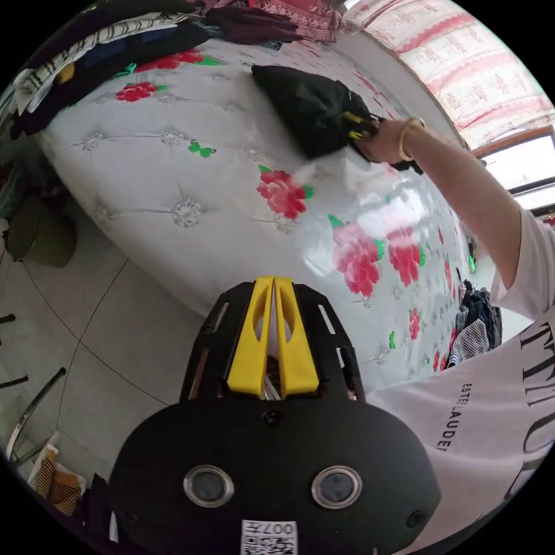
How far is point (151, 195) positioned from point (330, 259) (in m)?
0.244

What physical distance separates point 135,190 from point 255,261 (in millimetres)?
161

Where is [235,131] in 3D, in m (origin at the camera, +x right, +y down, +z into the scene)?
(-0.064, -0.221, 0.217)

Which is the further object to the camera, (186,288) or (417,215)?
(417,215)

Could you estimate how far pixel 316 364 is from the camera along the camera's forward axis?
68 mm

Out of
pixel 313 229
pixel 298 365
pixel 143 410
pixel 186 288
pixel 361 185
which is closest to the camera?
pixel 298 365

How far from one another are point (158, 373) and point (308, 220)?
3.310 feet

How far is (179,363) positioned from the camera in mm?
802

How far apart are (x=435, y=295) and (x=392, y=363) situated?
363mm

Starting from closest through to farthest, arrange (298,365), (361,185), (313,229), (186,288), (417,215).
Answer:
(298,365) < (186,288) < (313,229) < (361,185) < (417,215)

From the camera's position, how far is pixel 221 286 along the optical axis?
0.616 ft

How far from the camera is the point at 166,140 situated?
0.166 metres

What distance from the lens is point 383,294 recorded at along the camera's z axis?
1.016ft

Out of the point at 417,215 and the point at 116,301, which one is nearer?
the point at 417,215

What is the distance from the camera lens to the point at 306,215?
0.818ft

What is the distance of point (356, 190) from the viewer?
12.63 inches

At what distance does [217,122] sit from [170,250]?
20.9 centimetres

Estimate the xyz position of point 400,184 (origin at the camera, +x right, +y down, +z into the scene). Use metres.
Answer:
(0.391, -0.296, 0.452)

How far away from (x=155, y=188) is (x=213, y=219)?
0.255 feet

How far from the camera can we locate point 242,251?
19.7 centimetres

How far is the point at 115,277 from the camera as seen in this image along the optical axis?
699 millimetres

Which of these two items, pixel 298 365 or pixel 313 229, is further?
pixel 313 229

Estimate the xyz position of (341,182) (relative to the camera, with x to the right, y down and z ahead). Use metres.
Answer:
(0.121, -0.179, 0.302)
